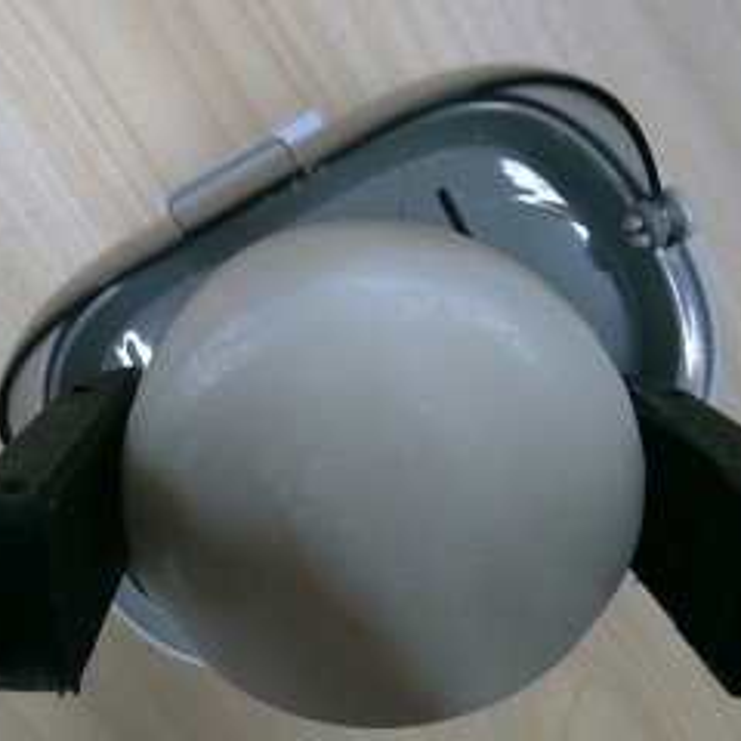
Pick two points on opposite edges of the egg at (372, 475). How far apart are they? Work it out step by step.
True span ≈ 6.2 cm
Edge pixels: (125, 475), (640, 475)
Span in pixels = 640 − 125 = 515 px
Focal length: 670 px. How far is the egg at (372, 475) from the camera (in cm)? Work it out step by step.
Depth = focal length × true span / span in pixels = 670 × 6.2 / 515 = 8.1 cm
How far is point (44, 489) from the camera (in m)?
0.066
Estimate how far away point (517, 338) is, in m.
0.074
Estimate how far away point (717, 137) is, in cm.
15.7
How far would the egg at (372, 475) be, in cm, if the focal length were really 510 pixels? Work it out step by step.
Depth = focal length × true span / span in pixels = 510 × 6.2 / 515 = 6.1 cm
